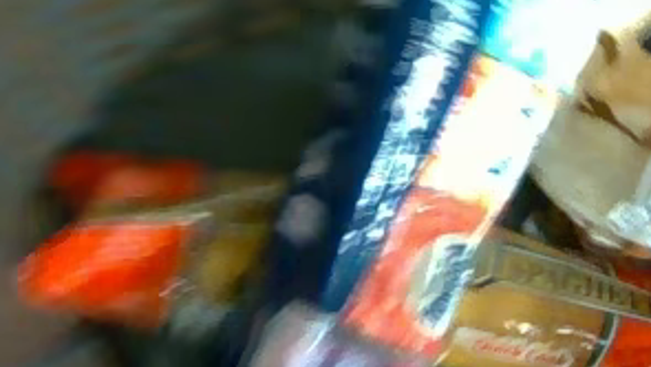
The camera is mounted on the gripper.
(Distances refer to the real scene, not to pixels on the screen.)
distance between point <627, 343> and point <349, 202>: 6 inches
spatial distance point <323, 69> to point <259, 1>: 2 inches
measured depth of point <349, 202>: 10 inches
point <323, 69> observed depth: 14 inches
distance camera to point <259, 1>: 12 inches
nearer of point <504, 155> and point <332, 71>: point <504, 155>
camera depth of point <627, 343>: 12 inches
